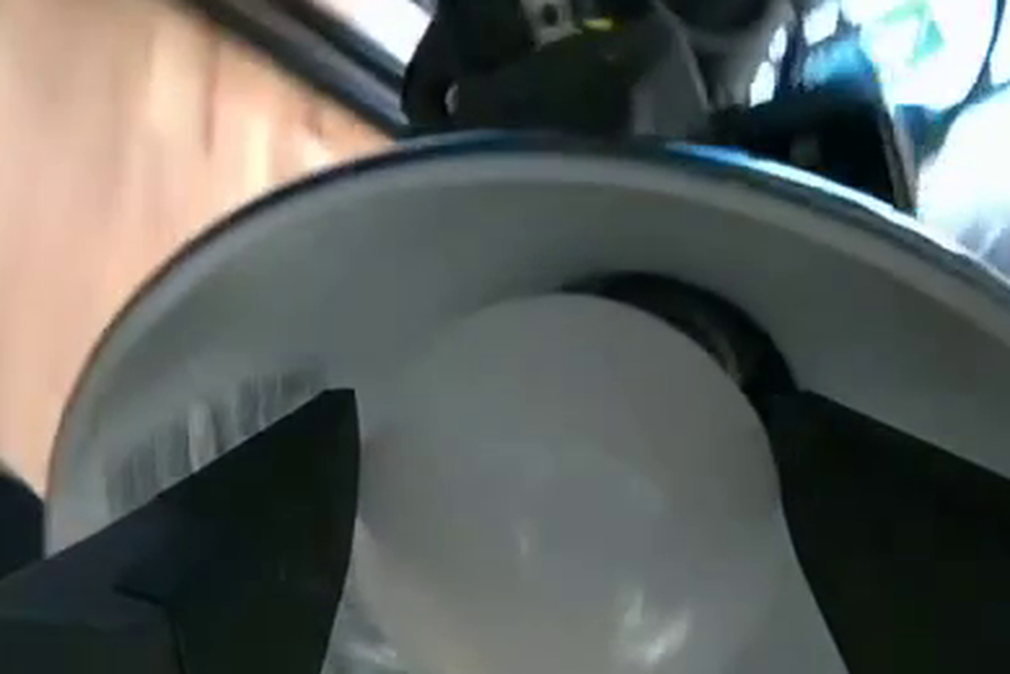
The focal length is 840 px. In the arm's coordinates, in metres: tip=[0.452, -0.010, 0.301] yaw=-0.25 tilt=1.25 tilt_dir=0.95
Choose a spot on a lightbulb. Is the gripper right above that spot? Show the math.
Lightbulb: at (555, 460)
Spot straight below the gripper: (575, 431)
Gap right in the image ~ -0.001 m
Gap up in the image ~ -0.003 m
Image right, in the arm's axes = (cos(yaw), sin(yaw)) = (cos(-0.25), sin(-0.25)) = (0.969, -0.247)
Image up, in the arm's axes = (-sin(yaw), cos(yaw)) = (0.247, 0.969)
Move = gap right * image right + gap up * image up = -0.001 * (0.969, -0.247) + (-0.003) * (0.247, 0.969) = (-0.002, -0.003) m
Target = tip + move = (0.452, -0.010) + (-0.002, -0.003) = (0.450, -0.013) m
Distance to move = sqrt((-0.002)**2 + (-0.003)**2) = 0.004 m
Lined up (within 0.02 m)? 0.004 < 0.02, so yes
